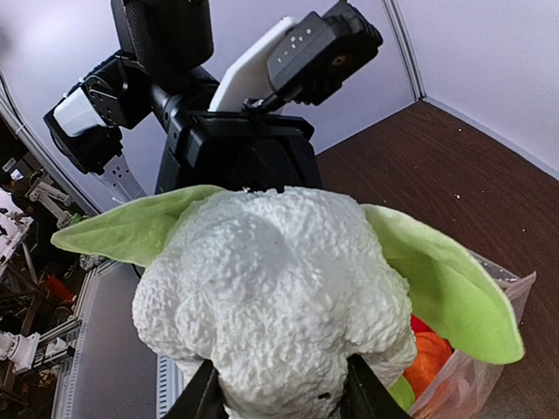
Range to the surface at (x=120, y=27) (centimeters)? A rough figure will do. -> It's 16 centimeters away.
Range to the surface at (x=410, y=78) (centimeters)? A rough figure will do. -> It's 75 centimeters away.
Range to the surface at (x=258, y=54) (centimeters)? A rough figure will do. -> It's 13 centimeters away.
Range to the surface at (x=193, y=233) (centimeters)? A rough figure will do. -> It's 9 centimeters away.
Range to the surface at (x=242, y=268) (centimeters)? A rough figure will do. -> It's 8 centimeters away.
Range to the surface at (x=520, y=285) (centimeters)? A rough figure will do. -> It's 30 centimeters away.
